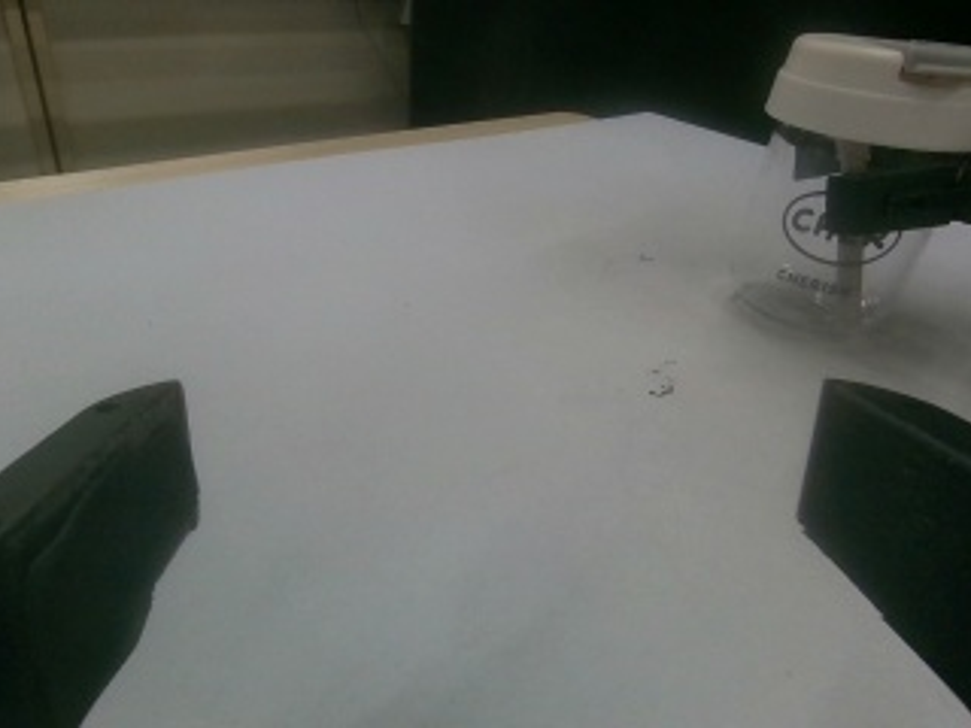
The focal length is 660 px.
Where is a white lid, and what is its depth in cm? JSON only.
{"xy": [911, 95], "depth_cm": 23.3}
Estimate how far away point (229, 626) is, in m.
0.15
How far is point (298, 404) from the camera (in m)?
0.23
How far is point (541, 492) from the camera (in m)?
0.20
